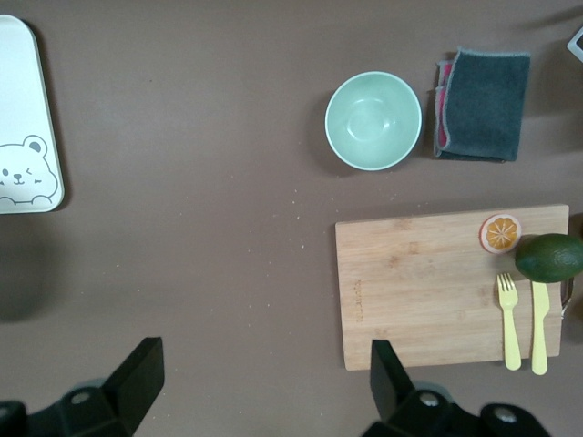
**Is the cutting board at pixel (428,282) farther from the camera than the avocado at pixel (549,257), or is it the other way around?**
That would be the cutting board.

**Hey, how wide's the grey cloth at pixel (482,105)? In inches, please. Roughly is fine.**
Looks like 5 in.

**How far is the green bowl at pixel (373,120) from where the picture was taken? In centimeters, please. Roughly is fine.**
Its depth is about 47 cm.

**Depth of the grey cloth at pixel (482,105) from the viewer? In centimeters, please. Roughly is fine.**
46 cm or so.

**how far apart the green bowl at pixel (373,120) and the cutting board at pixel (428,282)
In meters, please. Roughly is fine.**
Around 0.25 m.

